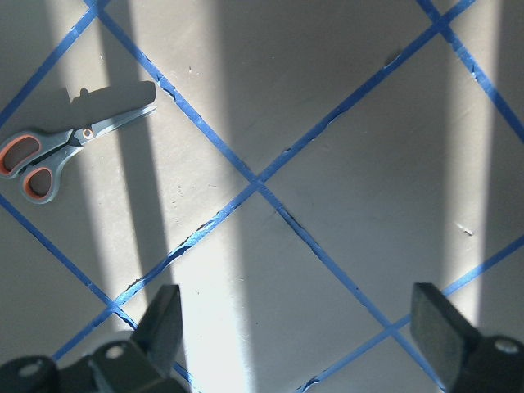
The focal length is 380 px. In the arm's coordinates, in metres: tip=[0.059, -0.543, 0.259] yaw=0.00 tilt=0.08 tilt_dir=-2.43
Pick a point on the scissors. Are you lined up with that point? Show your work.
Scissors: at (37, 155)
Spot straight below the gripper: (299, 170)
Error right in the picture ≈ -0.279 m
Error up in the picture ≈ 0.019 m
Picture right, in the arm's axes = (cos(yaw), sin(yaw)) = (cos(0.00), sin(0.00)) = (1.000, 0.000)
Picture up, in the arm's axes = (-sin(yaw), cos(yaw)) = (0.000, 1.000)
Move = error right × picture right + error up × picture up = -0.279 × (1.000, 0.000) + 0.019 × (0.000, 1.000) = (-0.279, 0.019) m
New position = tip + move = (0.059, -0.543) + (-0.279, 0.019) = (-0.220, -0.524) m
Distance to move = √((-0.279)² + 0.019²) = 0.280 m
Lined up (within 0.02 m)? 0.280 ≥ 0.02, so no
